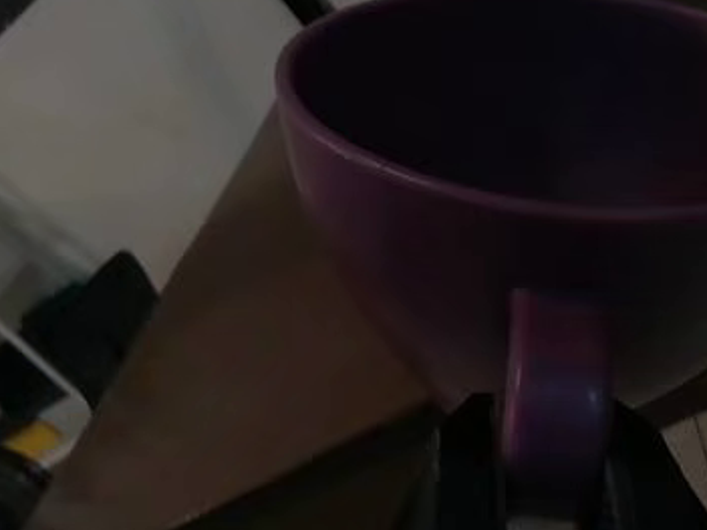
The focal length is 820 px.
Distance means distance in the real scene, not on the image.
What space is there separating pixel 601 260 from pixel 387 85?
8.2 centimetres

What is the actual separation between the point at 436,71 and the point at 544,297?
0.085m

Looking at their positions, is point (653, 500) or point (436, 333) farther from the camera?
point (436, 333)

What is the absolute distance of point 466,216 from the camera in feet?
0.303

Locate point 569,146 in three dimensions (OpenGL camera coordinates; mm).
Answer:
(46, 25, -173)

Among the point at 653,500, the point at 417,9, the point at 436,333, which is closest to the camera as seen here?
the point at 653,500

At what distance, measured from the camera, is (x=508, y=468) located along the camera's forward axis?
0.277 ft

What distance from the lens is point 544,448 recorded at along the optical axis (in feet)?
0.270

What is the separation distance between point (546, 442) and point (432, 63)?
10.3 centimetres

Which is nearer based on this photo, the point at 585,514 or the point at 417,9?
the point at 585,514

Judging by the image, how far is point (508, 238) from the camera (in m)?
0.092

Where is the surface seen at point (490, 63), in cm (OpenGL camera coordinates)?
(2.8, 4.2, -17.0)

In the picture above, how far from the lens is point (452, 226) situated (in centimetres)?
9.5

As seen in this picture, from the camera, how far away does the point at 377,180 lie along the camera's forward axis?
0.098m

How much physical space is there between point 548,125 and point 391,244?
8.2cm

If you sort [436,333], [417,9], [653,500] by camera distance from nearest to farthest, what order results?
[653,500]
[436,333]
[417,9]

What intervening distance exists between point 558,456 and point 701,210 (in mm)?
31

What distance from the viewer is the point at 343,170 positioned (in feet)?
0.338

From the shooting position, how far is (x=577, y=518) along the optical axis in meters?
0.086

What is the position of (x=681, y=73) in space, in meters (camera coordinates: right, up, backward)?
(0.064, 0.038, -0.157)

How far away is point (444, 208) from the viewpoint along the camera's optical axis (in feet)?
0.307

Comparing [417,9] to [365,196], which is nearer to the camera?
[365,196]
